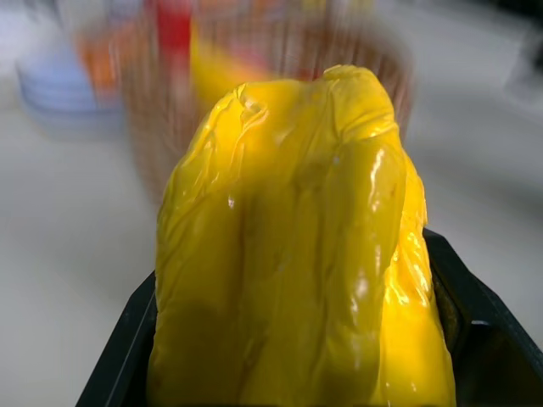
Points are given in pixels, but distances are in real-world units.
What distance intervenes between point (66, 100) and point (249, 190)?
27.6 cm

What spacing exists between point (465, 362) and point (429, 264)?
19 millimetres

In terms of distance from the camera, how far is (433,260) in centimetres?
7.1

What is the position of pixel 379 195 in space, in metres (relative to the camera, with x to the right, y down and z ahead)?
(0.018, -0.002, 0.055)

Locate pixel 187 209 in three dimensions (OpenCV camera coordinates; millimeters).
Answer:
(-16, 1, 62)

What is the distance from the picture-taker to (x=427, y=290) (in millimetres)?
62

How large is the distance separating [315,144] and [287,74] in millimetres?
250

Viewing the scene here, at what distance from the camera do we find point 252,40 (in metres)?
0.280

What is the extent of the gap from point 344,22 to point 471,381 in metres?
0.272

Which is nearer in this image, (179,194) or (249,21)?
(179,194)

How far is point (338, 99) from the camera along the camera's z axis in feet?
0.232

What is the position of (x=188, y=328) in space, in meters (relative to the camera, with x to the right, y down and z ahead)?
(-0.014, 0.021, 0.058)

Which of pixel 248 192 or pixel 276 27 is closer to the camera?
pixel 248 192

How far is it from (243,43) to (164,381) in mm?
274

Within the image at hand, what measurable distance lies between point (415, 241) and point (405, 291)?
10mm

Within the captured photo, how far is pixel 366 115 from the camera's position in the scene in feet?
0.212

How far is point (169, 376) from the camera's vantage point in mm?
58

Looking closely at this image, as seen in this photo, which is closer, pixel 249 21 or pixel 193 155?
pixel 193 155

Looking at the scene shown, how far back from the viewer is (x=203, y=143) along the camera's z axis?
7.0cm

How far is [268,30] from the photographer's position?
283mm

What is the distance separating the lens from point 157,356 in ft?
0.194
